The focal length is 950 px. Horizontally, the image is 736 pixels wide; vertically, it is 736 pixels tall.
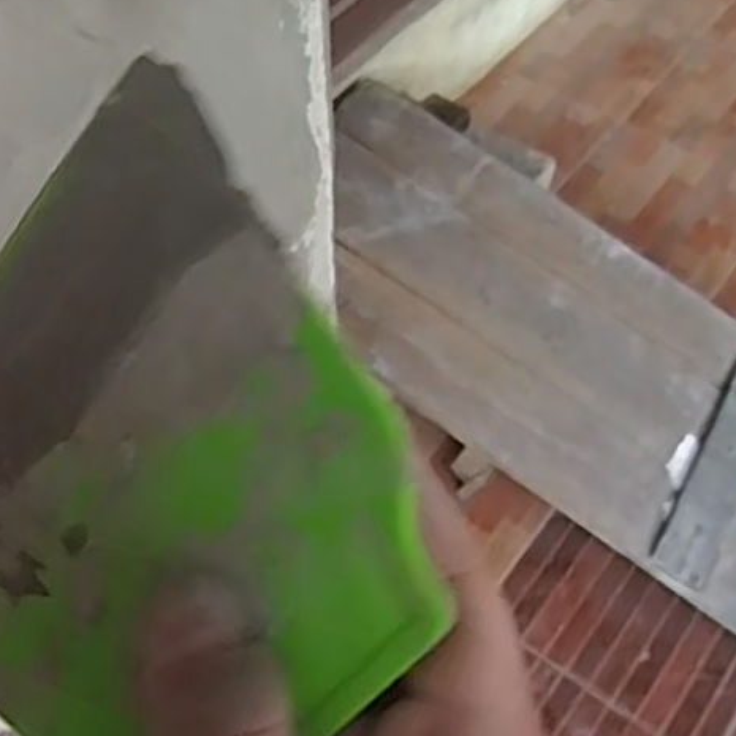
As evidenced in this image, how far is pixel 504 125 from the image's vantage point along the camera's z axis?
2178mm

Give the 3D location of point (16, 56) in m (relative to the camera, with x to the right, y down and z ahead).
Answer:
(-0.072, -0.064, 0.193)

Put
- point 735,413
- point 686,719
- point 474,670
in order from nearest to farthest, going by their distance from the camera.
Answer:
point 474,670, point 686,719, point 735,413

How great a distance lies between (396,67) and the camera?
6.203 ft

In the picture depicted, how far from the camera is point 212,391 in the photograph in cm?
16.3

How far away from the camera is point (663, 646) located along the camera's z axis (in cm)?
148.5

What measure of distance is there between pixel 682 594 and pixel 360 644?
1415 millimetres

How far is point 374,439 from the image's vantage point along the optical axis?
0.153 meters

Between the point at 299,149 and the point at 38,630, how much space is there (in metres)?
0.172

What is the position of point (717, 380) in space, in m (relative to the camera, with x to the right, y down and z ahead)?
(0.589, 0.023, 1.648)

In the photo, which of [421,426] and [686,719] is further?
[421,426]

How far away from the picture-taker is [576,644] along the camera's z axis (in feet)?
4.920

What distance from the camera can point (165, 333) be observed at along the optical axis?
0.542ft

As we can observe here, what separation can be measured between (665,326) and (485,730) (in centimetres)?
162.8

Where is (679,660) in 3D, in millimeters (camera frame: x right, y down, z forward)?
(474, 448, 1471)

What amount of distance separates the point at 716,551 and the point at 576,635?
0.813 feet

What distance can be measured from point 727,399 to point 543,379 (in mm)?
339

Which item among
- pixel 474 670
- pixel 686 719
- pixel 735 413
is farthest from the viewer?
pixel 735 413

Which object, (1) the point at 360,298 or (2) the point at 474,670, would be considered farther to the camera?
(1) the point at 360,298

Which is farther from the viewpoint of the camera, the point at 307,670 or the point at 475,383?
the point at 475,383

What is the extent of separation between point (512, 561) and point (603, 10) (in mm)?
1474

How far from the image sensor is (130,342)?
167 mm

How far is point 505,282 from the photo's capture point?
163.9 cm
